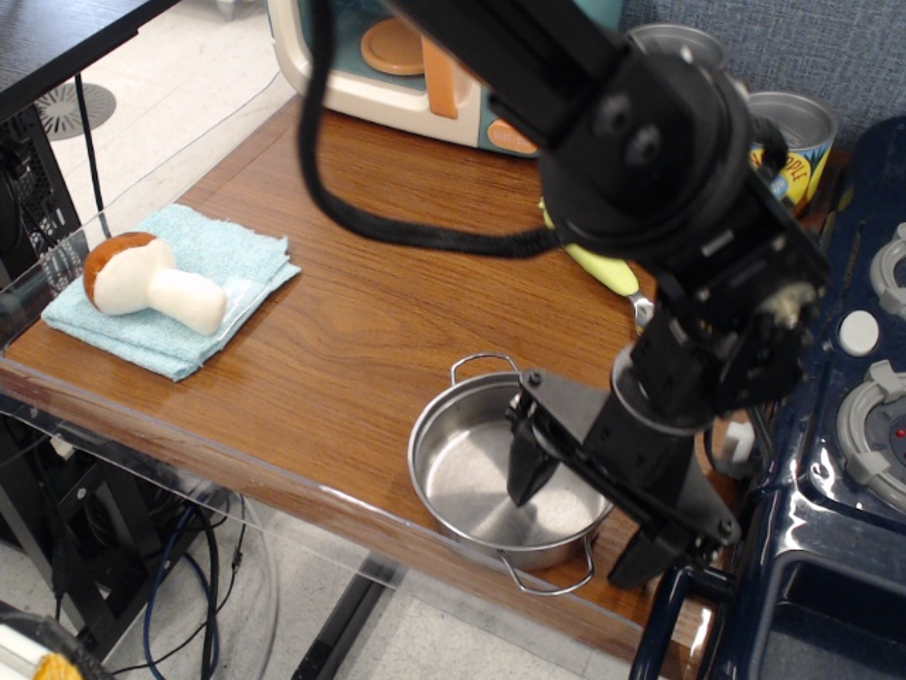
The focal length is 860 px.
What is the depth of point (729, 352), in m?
0.249
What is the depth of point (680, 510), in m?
0.322
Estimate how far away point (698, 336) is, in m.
0.269
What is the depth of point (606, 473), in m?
0.328
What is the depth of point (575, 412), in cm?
34.1
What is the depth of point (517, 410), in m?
0.361
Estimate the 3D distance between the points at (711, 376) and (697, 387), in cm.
0.6
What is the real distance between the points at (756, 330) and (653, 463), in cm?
8.7
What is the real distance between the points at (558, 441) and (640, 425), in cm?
6.7
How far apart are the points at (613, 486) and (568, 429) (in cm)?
3.1
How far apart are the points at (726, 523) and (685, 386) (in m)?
0.078
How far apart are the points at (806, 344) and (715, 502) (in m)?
0.078
